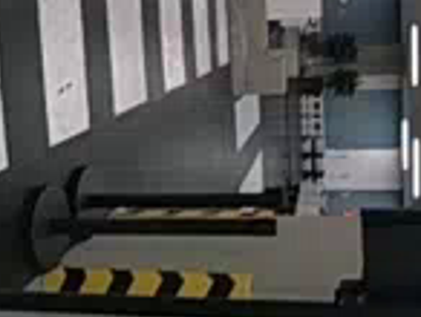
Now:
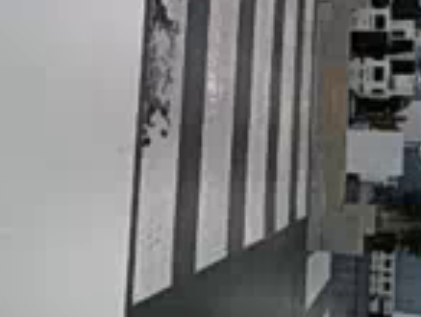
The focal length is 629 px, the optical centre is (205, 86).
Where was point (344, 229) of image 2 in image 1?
[266, 69]
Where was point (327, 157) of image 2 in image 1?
[246, 5]
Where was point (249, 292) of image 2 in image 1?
[176, 134]
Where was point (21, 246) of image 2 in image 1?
out of view
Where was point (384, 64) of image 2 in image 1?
out of view
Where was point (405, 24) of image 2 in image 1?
out of view
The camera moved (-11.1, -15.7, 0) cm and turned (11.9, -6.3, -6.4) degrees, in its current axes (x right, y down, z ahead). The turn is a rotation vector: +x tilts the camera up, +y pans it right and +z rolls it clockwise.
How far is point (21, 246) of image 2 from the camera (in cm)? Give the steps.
Same point in image 1: out of view, so can't triangulate
Depth ~ 46.7 cm
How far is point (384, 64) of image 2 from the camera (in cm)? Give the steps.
Same point in image 1: out of view, so can't triangulate
Depth ~ 895.3 cm
